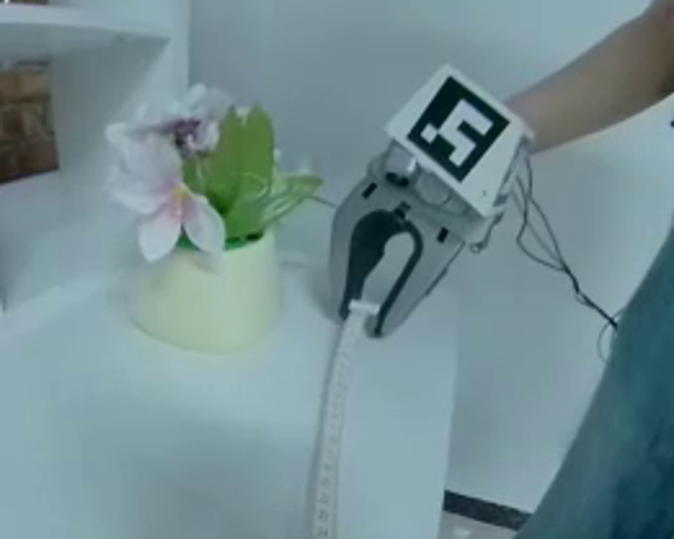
Of pixel <533, 194> and pixel <458, 197>, the one sitting further away is pixel <533, 194>.
Between pixel <458, 197> and pixel <114, 143>, the distance is 0.261 metres.
The depth at pixel <182, 328> is 0.271 metres.
From the viewpoint of this photo, pixel <114, 143> is 0.282 metres away.
The camera sees pixel <254, 63> at a depth of 0.734 metres.
The distance of pixel <533, 194> from pixel <318, 419> is about 0.609 metres.
Pixel <117, 419> sits 0.202 metres from the camera.
The picture puts pixel <318, 419> at a depth of 0.228 metres.
